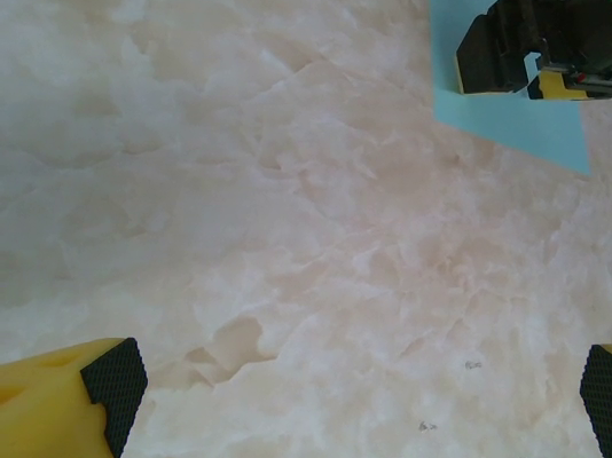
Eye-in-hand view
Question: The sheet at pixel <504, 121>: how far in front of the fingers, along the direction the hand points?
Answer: Looks like 32.9 cm.

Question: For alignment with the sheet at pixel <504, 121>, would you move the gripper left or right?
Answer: Pretty sure it's right.

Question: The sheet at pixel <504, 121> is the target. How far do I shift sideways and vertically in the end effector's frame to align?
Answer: It's 12.8 cm to the right and 4.4 cm down in the gripper's frame.

